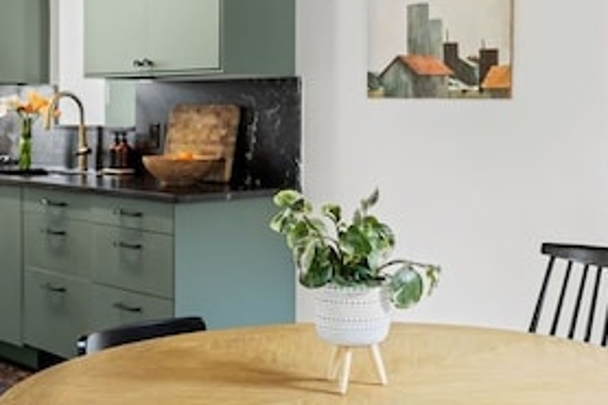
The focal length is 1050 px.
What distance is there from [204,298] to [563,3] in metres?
1.82

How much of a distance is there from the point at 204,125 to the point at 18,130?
5.95 feet

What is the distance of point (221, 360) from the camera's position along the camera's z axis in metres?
2.14

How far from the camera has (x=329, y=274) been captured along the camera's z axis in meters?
1.89

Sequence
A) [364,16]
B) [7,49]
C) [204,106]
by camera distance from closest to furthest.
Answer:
[364,16], [204,106], [7,49]

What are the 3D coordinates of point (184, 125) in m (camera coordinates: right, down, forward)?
(-0.56, -0.37, 5.05)

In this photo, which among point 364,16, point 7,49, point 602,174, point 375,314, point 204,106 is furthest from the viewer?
point 7,49

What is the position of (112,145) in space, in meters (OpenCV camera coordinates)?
(-0.99, -0.30, 5.58)

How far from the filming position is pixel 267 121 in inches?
183

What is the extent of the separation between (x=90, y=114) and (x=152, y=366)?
388cm

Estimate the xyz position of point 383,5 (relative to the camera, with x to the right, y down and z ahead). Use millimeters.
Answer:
(309, -765, 4047)

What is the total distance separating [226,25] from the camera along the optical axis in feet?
13.9

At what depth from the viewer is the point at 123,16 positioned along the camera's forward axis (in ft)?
15.8

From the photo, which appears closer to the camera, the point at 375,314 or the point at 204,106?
the point at 375,314

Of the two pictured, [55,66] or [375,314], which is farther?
[55,66]

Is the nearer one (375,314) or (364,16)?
(375,314)

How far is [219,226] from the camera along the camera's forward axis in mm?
4265

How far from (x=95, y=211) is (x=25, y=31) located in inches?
75.4

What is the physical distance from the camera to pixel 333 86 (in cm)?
431

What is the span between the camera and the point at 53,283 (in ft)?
15.7

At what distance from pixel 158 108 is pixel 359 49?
1.46m

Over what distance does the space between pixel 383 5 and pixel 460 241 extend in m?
0.97

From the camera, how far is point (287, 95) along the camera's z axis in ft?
14.9
